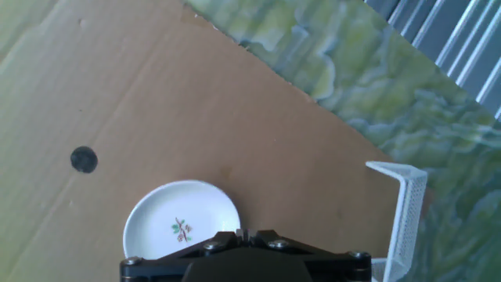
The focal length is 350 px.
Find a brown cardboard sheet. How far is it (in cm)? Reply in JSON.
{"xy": [129, 82], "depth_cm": 29.1}
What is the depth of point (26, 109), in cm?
27.3
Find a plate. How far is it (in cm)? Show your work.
Location: (186, 211)
Edge pixels: (123, 234), (227, 198)
Apparent size = √((227 - 123)² + (234 - 198)²) = 110 px
Actual size ≈ 9.2 cm
Depth = focal length · actual size / apparent size = 350 · 9.2 / 110 = 29.3 cm
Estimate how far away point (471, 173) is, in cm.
42.9
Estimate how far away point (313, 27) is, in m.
0.337
